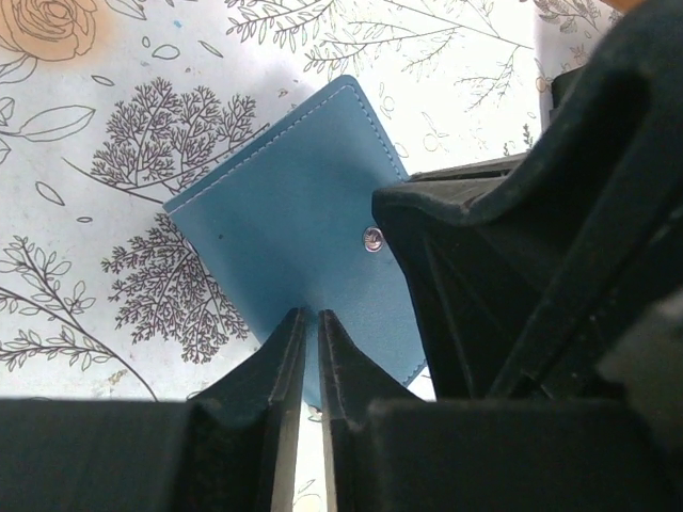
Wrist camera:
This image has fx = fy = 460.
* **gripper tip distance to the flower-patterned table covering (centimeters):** 10
